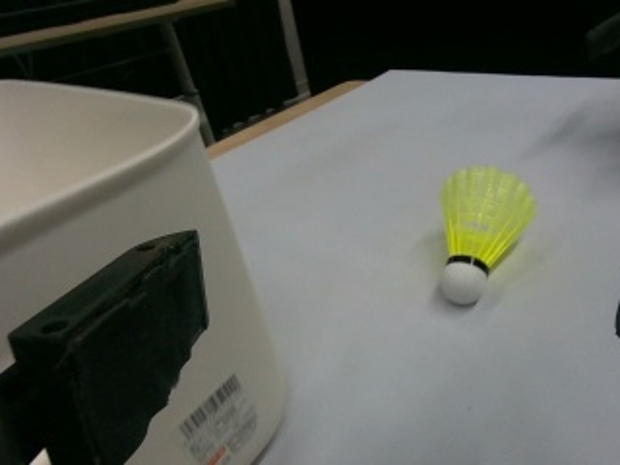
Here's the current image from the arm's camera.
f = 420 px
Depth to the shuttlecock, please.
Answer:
The shuttlecock sits about 26.5 cm away.
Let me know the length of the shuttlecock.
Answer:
My estimate is 7.1 cm.
